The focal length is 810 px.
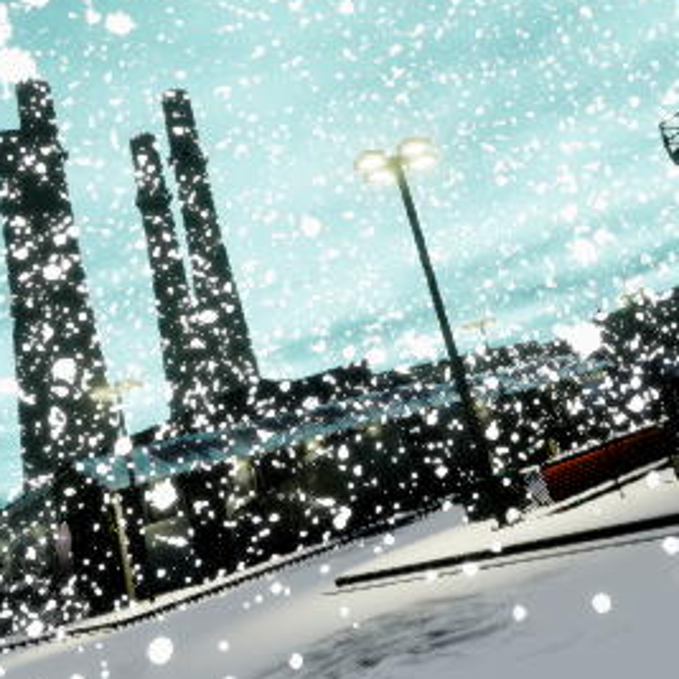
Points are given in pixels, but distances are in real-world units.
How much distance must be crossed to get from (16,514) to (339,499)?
28.3 m

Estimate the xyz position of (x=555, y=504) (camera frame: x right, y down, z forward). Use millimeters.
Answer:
(5780, 4147, 21701)

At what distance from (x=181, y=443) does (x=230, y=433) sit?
290cm

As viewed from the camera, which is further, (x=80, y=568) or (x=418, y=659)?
(x=80, y=568)

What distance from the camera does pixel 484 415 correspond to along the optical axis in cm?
7305

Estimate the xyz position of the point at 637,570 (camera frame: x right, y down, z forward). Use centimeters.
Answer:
(410, 305, 1126)

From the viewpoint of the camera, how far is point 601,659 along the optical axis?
7913 mm

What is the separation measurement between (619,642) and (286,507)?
39.9 m

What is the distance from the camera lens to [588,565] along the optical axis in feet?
42.4

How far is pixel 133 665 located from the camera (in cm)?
2155

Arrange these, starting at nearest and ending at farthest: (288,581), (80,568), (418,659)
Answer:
(418,659)
(288,581)
(80,568)

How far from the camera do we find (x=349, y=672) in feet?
38.1

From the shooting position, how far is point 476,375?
76.9 meters

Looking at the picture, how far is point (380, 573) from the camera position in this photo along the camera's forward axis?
20542 mm

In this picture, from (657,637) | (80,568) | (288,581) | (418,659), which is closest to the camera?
(657,637)

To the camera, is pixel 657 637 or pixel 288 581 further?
pixel 288 581

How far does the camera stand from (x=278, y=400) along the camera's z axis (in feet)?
187

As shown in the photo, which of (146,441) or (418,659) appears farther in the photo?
(146,441)

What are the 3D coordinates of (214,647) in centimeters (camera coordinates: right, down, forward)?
(-235, 621, 1943)

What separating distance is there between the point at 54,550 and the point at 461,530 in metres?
36.3

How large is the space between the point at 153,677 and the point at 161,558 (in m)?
34.2

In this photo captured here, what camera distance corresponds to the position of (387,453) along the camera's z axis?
41.2 meters

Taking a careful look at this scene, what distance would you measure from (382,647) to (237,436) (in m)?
40.4
